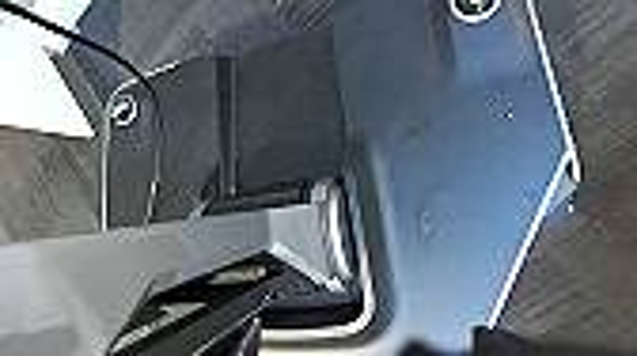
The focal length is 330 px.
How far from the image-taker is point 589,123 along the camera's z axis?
1.836ft

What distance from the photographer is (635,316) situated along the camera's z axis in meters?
0.536

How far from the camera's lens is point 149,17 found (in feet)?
3.000

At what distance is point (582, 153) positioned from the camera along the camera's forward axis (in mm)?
562

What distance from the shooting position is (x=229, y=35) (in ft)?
2.754

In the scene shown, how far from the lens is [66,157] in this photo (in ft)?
3.262

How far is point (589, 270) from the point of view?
560 mm

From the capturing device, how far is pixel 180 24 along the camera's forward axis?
88.4 centimetres

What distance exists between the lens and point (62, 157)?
99.9cm
